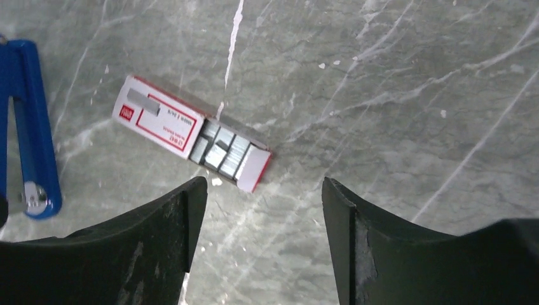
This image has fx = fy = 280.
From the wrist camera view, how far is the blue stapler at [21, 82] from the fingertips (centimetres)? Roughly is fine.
22cm

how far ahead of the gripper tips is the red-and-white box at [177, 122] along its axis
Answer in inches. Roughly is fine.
3in

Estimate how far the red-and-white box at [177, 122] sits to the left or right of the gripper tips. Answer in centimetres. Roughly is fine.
Left by 7cm

